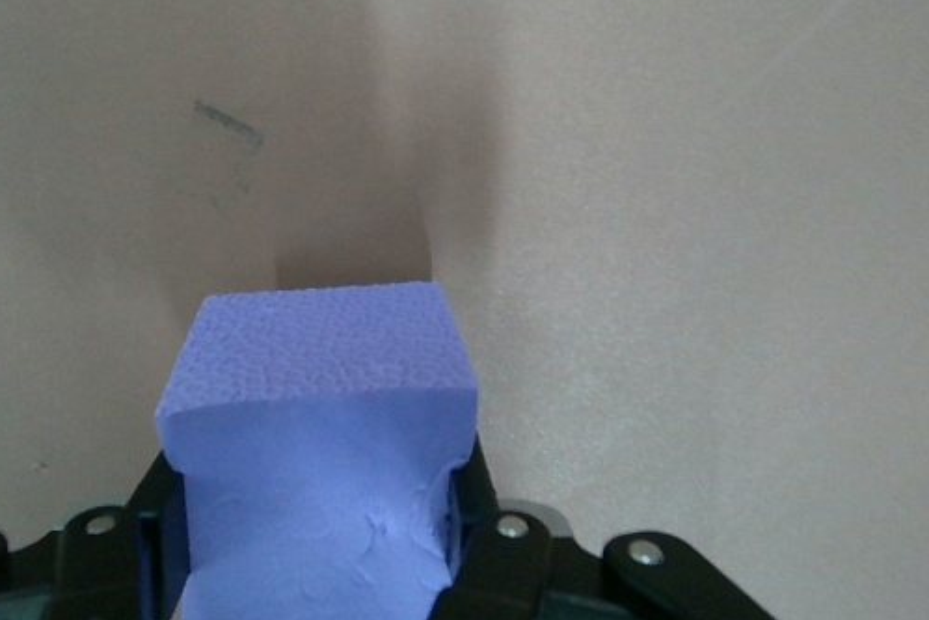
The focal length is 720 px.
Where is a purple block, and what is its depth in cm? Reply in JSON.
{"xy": [317, 412], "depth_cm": 13.0}
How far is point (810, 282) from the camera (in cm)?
18.7
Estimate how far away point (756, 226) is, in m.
0.18
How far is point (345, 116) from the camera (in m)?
0.18
